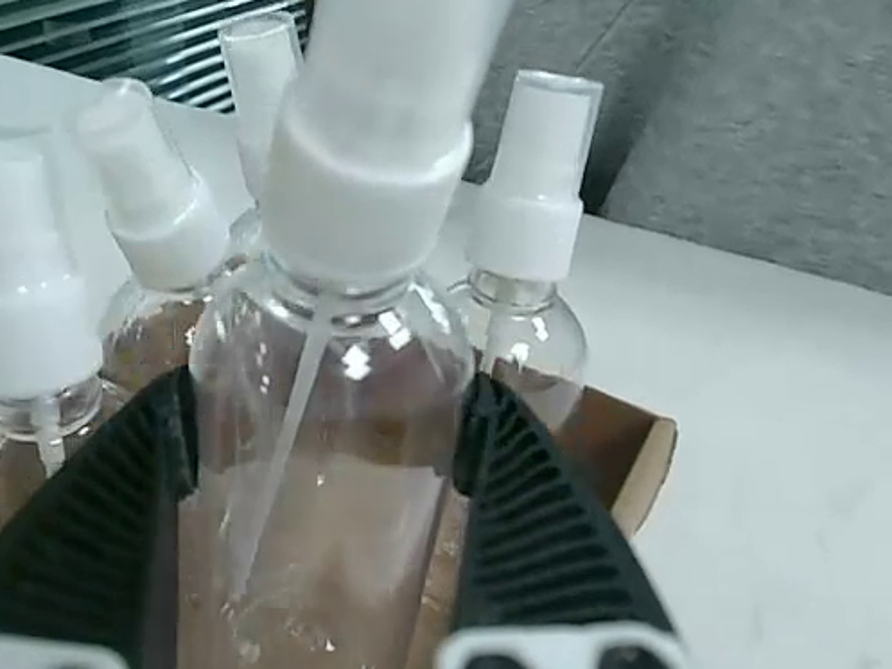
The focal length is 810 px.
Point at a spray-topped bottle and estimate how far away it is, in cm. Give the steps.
Location: (167, 226)
Opposite edges: (113, 238), (225, 224)
Span in pixels = √((225 - 113)² + (238 - 224)²) = 113 px
Real span ≈ 2.3 cm
Depth = focal length · real span / span in pixels = 810 · 2.3 / 113 = 16.5 cm
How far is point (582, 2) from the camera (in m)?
0.371
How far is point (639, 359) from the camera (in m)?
0.330
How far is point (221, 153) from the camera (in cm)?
49.6
